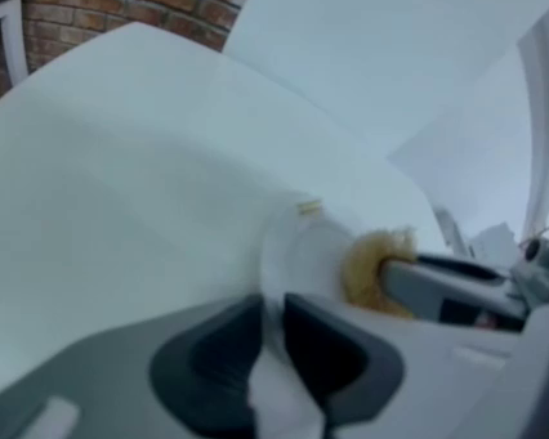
If you stretched a string from pixel (209, 89) straight to the plate at (306, 255), how long would it be? No need to be exact.
Approx. 20 cm.
Check whether the distance from the camera to pixel (320, 146) is below 40 cm.
Yes.
How much further from the lens than pixel (193, 205) is pixel (300, 43)? No need to be exact.
Approx. 10 cm.
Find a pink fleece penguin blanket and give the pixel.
No pink fleece penguin blanket in view, so I can't say.
